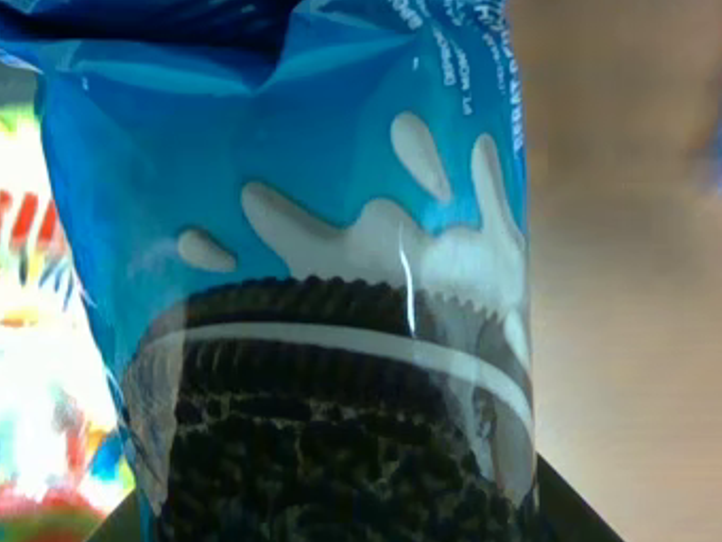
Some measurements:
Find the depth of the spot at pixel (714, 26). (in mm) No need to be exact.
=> ~195 mm
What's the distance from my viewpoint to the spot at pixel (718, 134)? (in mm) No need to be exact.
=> ~204 mm
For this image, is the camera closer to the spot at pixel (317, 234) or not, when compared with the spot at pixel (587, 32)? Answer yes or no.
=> yes
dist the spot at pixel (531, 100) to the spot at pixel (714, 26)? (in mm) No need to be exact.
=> ~53 mm
